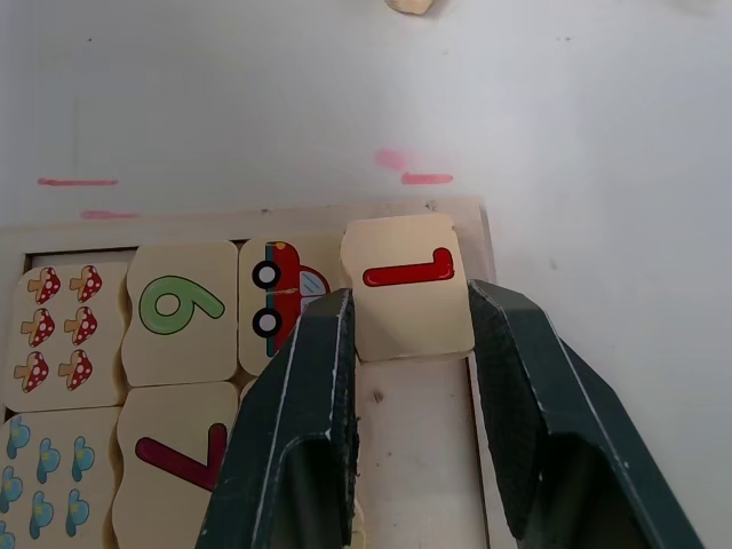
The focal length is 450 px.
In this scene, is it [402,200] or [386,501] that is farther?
[402,200]

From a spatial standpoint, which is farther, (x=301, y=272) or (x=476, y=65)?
(x=476, y=65)

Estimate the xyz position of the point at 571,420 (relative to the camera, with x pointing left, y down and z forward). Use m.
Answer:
(-0.028, 0.020, 0.061)

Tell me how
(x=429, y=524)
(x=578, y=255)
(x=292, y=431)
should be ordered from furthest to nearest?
(x=578, y=255), (x=429, y=524), (x=292, y=431)

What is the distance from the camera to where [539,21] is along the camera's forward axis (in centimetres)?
14.3

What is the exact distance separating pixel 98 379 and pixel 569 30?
0.169 m

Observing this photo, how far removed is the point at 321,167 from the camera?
0.423 feet

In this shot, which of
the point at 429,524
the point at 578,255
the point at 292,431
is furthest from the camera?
the point at 578,255

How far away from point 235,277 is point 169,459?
0.149 feet

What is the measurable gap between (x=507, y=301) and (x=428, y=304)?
0.060 feet

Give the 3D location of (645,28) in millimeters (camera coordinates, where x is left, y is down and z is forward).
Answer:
(-89, -78, 142)

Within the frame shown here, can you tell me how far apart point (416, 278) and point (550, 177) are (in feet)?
0.188

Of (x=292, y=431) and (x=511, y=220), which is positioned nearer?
(x=292, y=431)

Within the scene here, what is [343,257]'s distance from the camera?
105 mm

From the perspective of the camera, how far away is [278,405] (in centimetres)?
6.4

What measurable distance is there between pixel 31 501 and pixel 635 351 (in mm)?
151

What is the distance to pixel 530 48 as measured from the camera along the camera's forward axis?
0.140m

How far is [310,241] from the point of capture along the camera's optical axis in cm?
11.9

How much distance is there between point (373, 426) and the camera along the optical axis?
107 mm

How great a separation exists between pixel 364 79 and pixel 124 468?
123 mm

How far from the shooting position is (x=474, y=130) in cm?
13.2

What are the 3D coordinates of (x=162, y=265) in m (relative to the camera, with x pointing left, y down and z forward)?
(0.053, -0.001, 0.116)

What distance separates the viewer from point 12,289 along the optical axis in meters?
0.116
